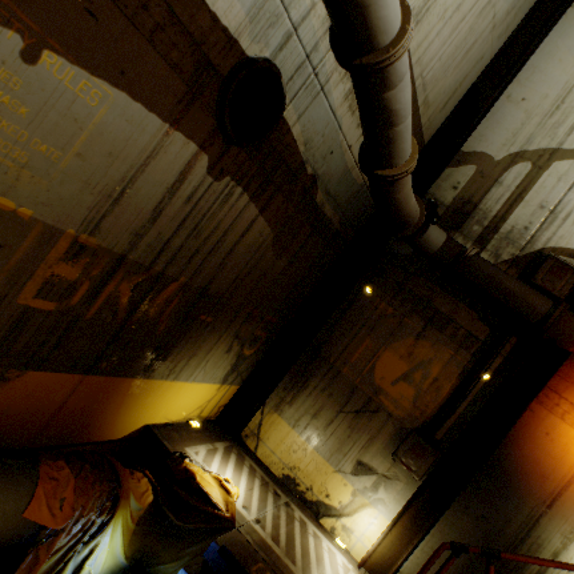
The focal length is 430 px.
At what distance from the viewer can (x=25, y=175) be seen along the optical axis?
10.7 feet

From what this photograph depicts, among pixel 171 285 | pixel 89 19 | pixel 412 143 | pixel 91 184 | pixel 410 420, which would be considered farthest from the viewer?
pixel 410 420

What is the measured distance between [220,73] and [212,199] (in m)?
1.22

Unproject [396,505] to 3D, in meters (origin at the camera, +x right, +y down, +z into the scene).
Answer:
(1.75, 3.48, 6.42)

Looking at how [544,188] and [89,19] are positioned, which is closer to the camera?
[89,19]

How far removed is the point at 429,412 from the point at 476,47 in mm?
5934

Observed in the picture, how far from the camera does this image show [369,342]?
23.8 ft

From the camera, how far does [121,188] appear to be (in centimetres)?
383

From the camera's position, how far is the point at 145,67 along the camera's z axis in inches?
134

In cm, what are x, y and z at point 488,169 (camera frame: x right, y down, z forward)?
(352, -202, 721)

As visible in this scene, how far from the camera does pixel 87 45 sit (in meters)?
3.06

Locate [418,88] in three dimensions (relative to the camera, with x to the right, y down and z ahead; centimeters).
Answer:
(198, -291, 631)

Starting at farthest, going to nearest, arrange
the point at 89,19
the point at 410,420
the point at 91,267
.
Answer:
the point at 410,420
the point at 91,267
the point at 89,19

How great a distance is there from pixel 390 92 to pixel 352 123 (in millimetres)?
2020

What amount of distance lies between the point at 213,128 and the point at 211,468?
4.63 m

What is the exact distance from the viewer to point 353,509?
6.67 meters

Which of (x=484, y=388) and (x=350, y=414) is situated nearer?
(x=484, y=388)

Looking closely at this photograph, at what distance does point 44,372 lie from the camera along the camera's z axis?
14.4ft

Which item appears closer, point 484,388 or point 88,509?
point 88,509

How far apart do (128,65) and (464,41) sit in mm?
5406

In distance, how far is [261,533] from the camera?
5533 mm

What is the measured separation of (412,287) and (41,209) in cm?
553

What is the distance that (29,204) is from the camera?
338cm
